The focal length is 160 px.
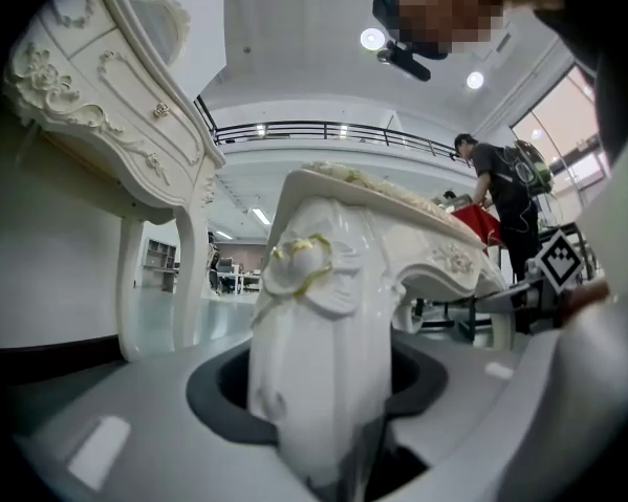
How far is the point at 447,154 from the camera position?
2.793 m

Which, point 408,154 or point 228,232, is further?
point 228,232

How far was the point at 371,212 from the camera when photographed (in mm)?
101

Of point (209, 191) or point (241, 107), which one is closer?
point (209, 191)

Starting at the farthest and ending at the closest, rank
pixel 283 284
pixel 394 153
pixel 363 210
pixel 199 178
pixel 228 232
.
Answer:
pixel 228 232
pixel 394 153
pixel 199 178
pixel 363 210
pixel 283 284

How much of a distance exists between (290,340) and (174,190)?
1.285 ft

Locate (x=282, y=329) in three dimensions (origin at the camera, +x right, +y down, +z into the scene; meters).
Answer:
(-0.014, 0.035, 0.065)

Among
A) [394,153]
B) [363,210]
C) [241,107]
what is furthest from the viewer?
[241,107]

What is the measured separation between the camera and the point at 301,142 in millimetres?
2424

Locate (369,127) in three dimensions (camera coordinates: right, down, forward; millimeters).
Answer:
(1211, -2687, 2801)

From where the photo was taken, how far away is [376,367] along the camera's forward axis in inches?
2.40

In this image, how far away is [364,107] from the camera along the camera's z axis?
10.524ft

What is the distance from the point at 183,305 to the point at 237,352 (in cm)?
39.3

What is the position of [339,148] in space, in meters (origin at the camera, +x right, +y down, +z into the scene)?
(0.439, -1.785, 2.436)

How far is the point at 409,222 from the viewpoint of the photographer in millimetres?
104

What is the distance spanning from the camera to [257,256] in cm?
553.4

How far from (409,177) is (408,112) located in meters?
2.216

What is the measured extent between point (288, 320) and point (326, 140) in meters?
3.097

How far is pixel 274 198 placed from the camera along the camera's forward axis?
13.030ft

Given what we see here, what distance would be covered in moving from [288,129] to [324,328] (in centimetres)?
377.0

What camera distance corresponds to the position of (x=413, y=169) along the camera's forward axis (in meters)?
2.493

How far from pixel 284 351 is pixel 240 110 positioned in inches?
209.45

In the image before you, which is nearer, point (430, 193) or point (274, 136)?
point (274, 136)
